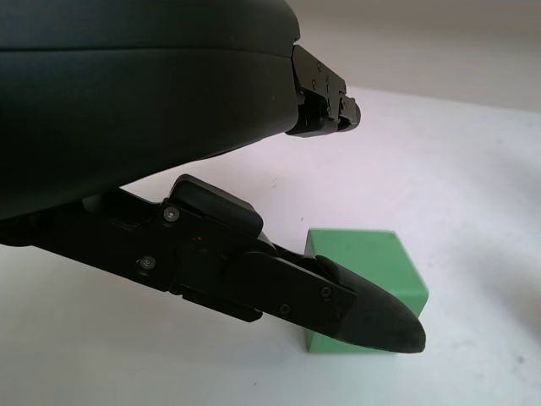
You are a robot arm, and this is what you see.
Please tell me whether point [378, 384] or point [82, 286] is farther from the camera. Point [82, 286]
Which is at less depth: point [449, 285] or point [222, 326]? Point [222, 326]
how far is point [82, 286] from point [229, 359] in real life About 9.9 cm
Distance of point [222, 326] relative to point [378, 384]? About 8.2 cm
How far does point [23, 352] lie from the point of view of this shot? About 16.0 cm
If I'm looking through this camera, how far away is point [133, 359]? About 16.0 cm
